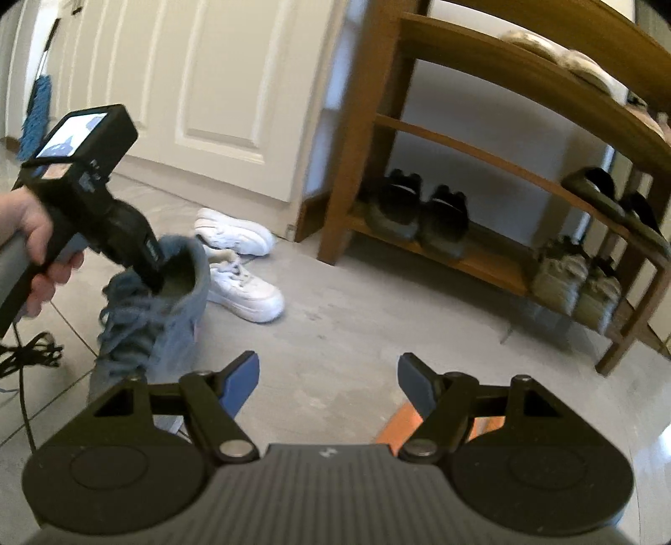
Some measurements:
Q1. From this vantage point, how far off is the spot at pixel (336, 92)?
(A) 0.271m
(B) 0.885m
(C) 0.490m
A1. (C)

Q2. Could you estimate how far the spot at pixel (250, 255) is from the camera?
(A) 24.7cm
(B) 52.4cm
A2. (B)

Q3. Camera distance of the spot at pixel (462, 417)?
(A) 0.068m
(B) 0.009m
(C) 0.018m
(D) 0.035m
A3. (A)

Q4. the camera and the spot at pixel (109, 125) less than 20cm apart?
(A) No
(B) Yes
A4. (B)

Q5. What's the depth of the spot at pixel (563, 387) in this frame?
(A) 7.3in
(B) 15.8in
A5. (B)

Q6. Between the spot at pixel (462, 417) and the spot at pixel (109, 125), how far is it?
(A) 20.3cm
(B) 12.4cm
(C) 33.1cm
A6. (A)

